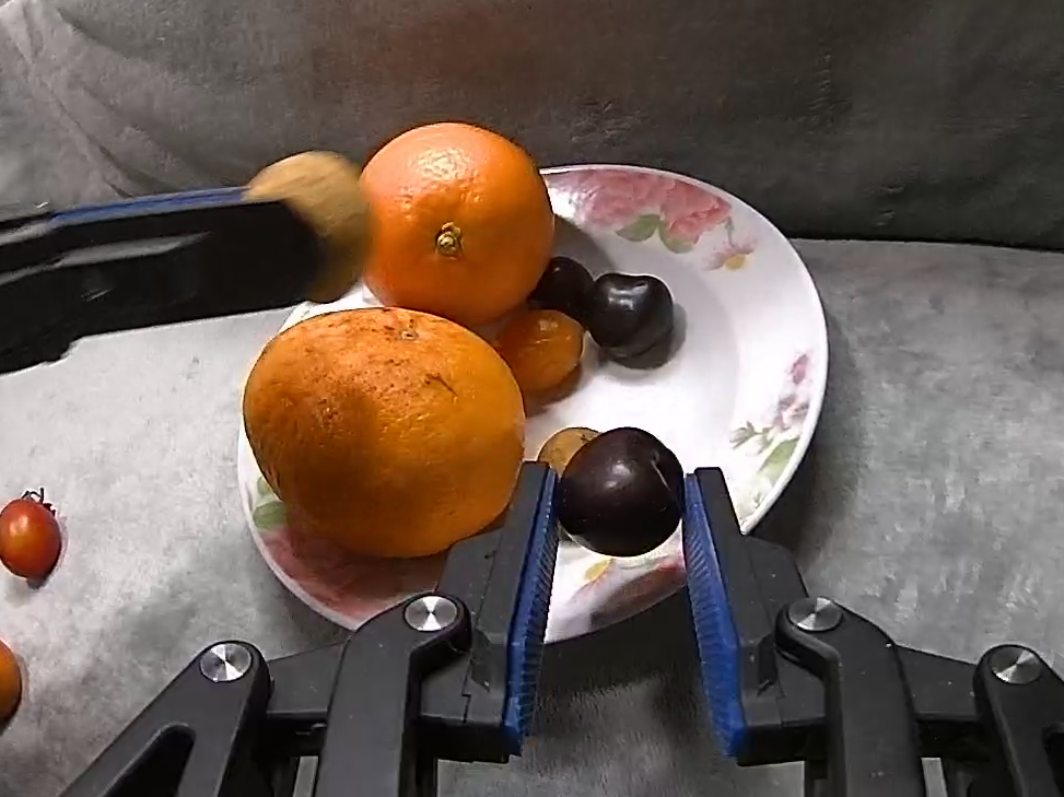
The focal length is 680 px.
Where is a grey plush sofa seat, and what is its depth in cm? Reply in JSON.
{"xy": [1045, 445], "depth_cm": 16.2}
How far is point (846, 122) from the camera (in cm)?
21.3
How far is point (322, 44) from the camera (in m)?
0.226
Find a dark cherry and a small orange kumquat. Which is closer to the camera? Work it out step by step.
Dark cherry: at (619, 489), depth: about 11.2 cm
Small orange kumquat: at (541, 348), depth: about 20.2 cm
Comparison: 11.2 < 20.2
Answer: dark cherry
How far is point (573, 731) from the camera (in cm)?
13.7
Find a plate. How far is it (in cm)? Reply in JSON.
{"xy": [781, 324], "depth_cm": 18.3}
